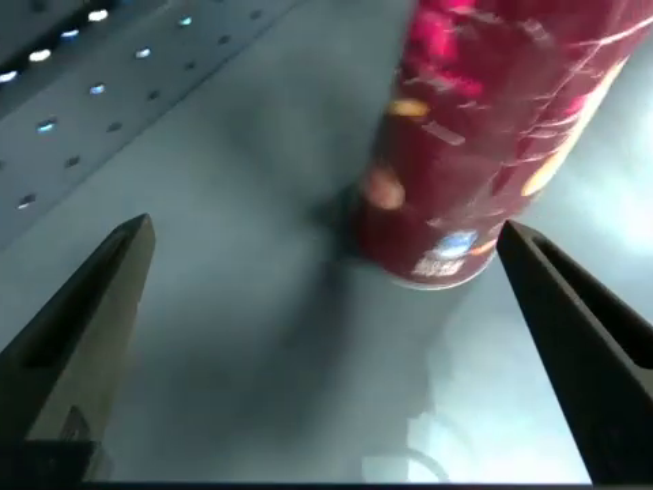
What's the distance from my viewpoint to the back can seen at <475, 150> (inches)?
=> 4.9
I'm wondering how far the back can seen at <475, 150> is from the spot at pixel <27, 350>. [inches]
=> 4.6
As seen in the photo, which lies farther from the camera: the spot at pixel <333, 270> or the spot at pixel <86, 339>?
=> spot at pixel <333, 270>
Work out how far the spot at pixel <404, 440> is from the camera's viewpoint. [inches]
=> 6.5
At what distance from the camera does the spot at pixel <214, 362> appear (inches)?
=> 6.8
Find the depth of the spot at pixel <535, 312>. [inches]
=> 4.4
